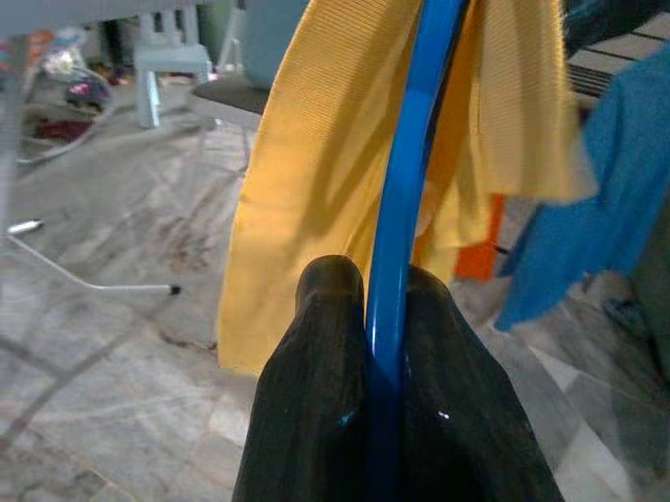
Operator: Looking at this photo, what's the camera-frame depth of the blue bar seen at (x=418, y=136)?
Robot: 8.4 cm
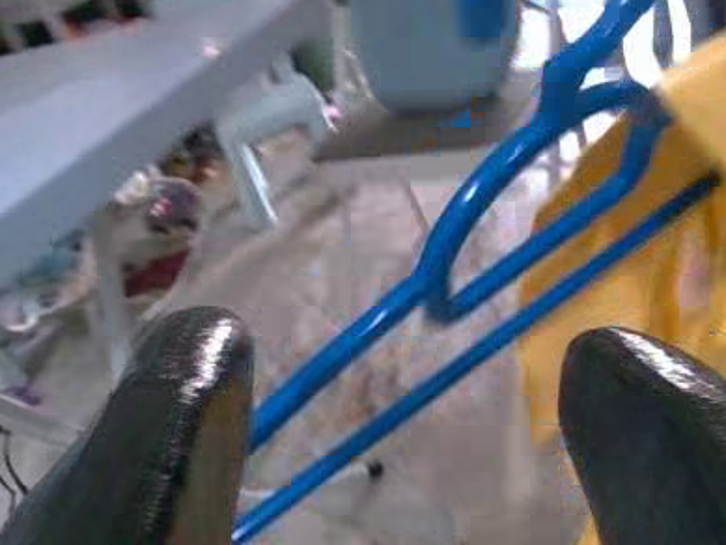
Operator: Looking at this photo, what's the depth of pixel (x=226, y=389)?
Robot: 8.2 cm
